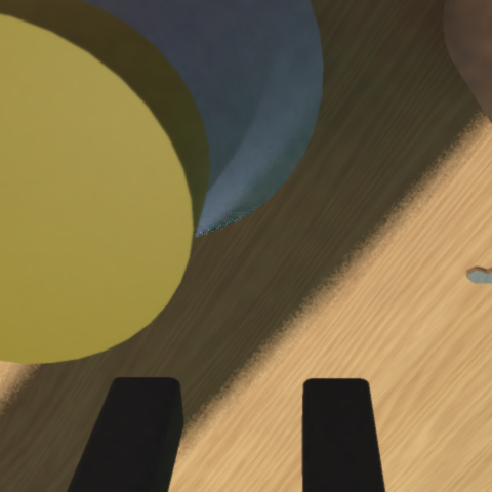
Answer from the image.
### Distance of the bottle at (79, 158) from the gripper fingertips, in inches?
3.3

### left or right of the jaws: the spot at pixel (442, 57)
right

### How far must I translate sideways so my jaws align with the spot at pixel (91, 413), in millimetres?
left by 84

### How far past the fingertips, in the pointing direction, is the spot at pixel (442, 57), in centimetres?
11.5

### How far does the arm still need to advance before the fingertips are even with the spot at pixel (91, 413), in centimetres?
11.2

